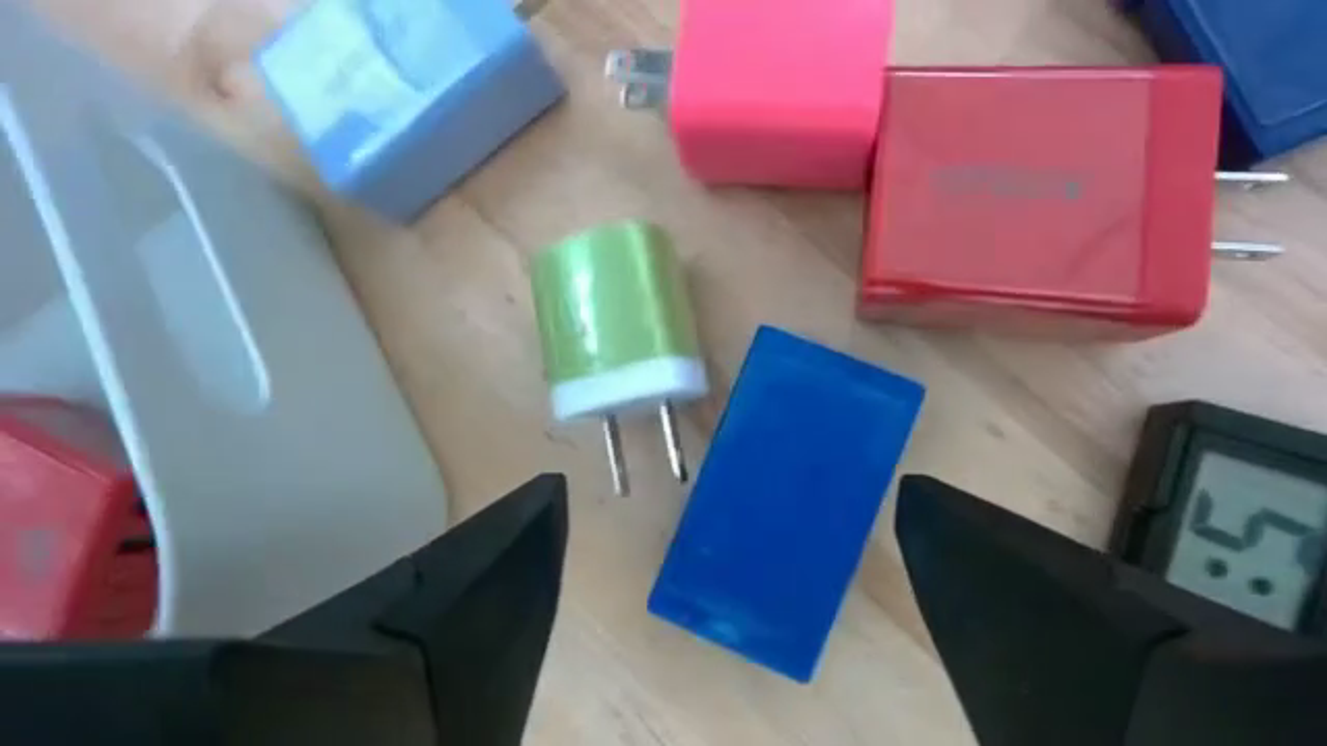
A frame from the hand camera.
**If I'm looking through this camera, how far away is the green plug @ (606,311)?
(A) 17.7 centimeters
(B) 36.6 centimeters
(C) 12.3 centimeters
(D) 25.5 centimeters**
(C)

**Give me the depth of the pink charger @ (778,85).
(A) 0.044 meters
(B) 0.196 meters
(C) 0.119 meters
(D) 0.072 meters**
(C)

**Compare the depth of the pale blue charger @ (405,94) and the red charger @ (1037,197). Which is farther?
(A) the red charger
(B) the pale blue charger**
(B)

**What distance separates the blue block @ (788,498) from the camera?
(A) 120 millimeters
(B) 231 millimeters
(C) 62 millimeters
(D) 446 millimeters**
(A)

